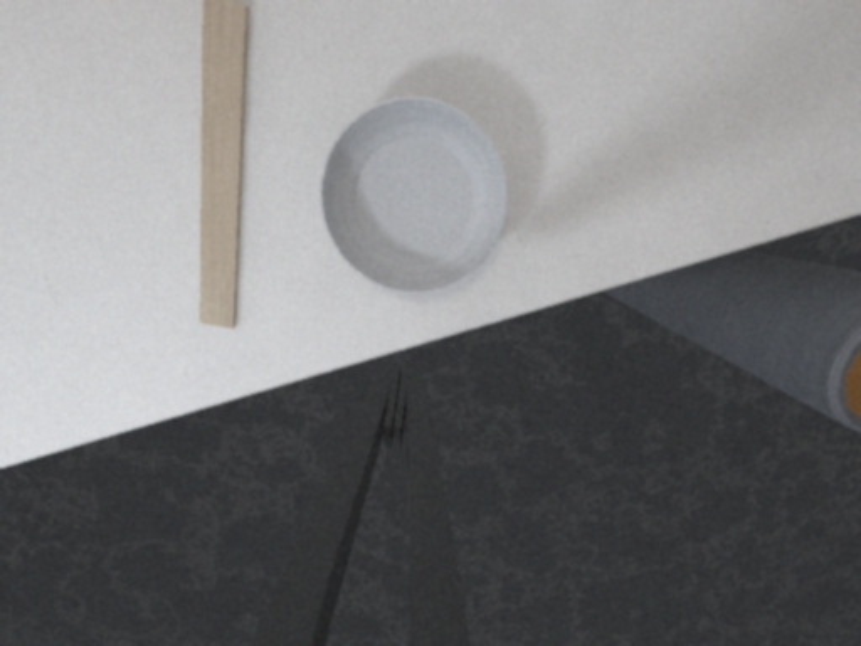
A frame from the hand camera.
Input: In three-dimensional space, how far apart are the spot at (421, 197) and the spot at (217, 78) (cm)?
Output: 10.6 cm
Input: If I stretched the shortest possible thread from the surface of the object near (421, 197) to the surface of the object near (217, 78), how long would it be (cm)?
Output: 4.7 cm
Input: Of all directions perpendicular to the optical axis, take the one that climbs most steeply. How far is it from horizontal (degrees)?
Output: 19 degrees
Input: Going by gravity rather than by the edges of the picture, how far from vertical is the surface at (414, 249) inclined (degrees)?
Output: 90 degrees
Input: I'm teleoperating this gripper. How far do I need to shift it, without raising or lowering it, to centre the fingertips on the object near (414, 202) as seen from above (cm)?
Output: 6.2 cm
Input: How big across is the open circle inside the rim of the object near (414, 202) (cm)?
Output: 8.3 cm
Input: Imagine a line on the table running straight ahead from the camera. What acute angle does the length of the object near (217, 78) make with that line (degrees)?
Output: 15 degrees
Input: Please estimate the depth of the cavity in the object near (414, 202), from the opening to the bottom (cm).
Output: 2.0 cm
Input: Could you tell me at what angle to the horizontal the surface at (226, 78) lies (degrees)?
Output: 0 degrees
